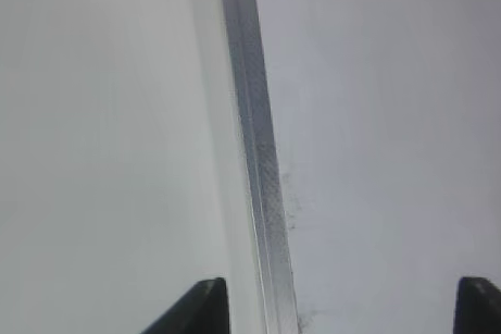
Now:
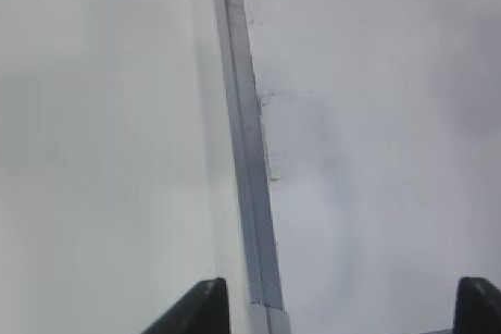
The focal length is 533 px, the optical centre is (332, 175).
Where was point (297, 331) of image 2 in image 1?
out of view
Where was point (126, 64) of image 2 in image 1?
[152, 286]
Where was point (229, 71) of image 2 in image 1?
[267, 287]
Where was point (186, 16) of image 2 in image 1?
[216, 221]
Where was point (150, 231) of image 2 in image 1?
out of view
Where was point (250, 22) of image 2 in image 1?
[289, 225]
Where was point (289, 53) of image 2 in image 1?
[332, 263]
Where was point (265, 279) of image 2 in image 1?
out of view
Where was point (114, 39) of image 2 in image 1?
[136, 255]
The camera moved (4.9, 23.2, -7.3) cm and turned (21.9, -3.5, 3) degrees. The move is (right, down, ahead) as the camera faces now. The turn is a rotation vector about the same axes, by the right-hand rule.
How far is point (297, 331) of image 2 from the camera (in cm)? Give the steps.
Same point in image 1: out of view, so can't triangulate
Depth by eye ≈ 28.2 cm
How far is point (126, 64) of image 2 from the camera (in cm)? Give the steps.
Same point in image 1: (152, 286)
Lens distortion: small
With the camera's turn undone = (152, 286) rotated by (-21.9, 3.5, -3) degrees = (172, 536)
Parallax in y = 536 − 64 = 472 px
Pixels from centre = 536 − 175 = 361 px
Depth = (focal length × move down − pixels from centre × move ahead) / parallax = (533 × 23.2 − 361 × (-7.3)) / 472 = (12365.6 − (-2635.3)) / 472 = 15000.9 / 472 = 31.8 cm
